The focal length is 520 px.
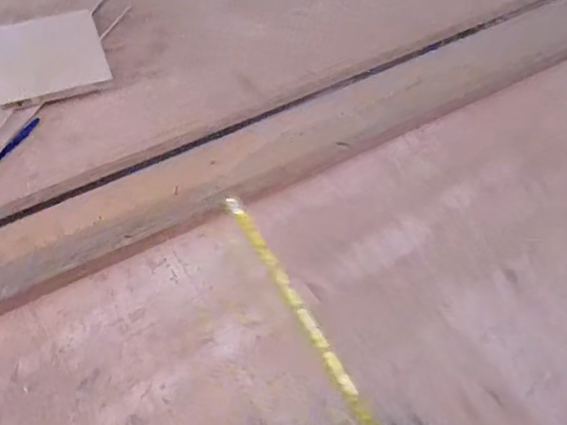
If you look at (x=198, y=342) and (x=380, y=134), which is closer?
(x=198, y=342)

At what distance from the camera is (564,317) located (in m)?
0.729

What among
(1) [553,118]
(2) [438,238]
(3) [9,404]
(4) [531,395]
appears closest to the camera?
(3) [9,404]

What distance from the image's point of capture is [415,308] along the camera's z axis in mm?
696

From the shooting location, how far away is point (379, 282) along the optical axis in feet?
2.332

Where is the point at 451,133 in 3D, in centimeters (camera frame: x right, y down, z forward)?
(24.7, -11.9, 85.7)

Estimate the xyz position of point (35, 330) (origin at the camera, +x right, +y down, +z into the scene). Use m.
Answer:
(-0.292, 0.139, 0.571)

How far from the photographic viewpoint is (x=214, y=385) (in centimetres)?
58.8

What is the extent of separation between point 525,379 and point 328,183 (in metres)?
0.337

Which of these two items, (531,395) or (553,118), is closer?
(531,395)

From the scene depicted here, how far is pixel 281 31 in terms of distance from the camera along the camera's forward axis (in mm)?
994

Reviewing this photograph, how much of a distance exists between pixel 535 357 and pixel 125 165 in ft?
1.856

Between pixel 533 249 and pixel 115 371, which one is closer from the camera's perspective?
pixel 115 371

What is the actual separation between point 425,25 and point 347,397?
28.88 inches

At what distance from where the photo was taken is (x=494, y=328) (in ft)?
2.317

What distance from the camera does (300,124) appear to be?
77.7 cm

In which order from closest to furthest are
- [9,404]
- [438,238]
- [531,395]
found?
[9,404] < [531,395] < [438,238]

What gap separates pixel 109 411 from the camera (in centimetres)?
55.1

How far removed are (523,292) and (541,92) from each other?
36.7 centimetres

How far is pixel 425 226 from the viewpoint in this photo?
2.513 ft

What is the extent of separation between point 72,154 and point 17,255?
0.191 m

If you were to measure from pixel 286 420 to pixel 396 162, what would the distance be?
0.409 metres

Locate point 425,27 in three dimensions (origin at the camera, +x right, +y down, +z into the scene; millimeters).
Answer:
(246, -331, 1013)
